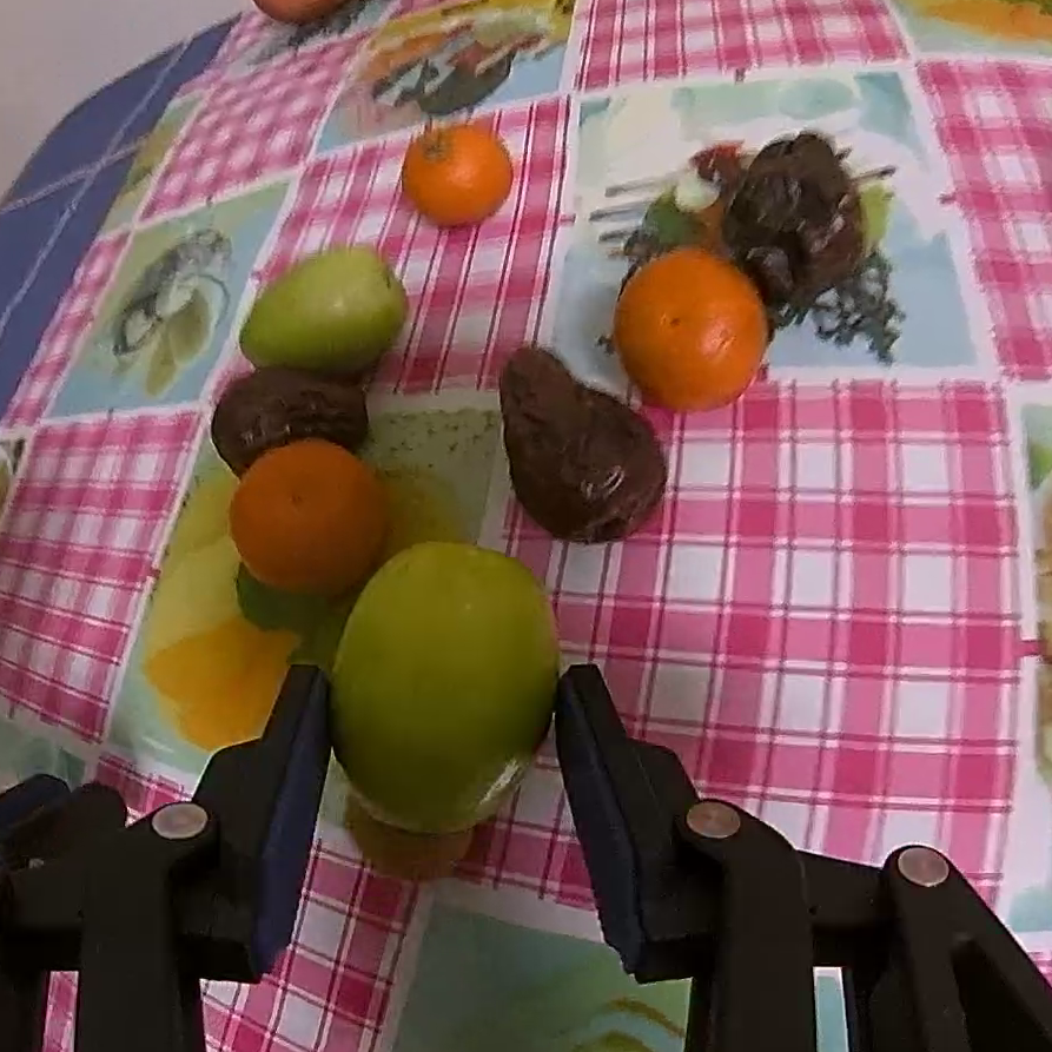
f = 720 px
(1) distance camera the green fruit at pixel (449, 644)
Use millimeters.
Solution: About 106 millimeters from the camera.
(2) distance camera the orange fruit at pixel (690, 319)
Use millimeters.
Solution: About 142 millimeters from the camera.
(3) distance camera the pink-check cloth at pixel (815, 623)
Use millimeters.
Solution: About 131 millimeters from the camera.
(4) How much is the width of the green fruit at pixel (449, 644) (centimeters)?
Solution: roughly 3.5 centimeters
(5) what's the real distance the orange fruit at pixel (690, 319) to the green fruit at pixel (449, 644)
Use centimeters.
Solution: I get 8.7 centimeters.
